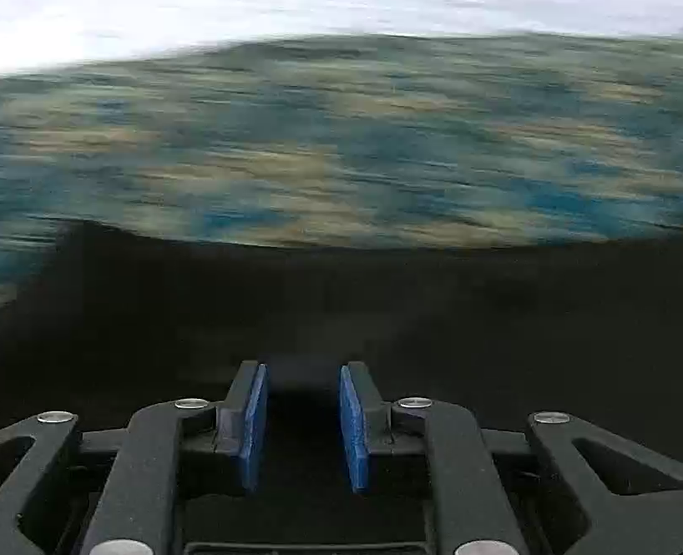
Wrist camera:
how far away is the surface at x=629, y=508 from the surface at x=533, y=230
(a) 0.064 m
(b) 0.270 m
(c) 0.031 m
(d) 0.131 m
b
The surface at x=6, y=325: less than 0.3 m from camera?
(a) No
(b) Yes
b
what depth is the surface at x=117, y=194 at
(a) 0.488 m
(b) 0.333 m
b
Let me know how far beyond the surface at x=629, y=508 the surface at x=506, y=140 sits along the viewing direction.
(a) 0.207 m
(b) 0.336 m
b
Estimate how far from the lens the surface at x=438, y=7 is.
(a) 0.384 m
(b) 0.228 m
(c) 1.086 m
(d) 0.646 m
d
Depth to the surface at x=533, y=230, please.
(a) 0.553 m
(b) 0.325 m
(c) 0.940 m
b
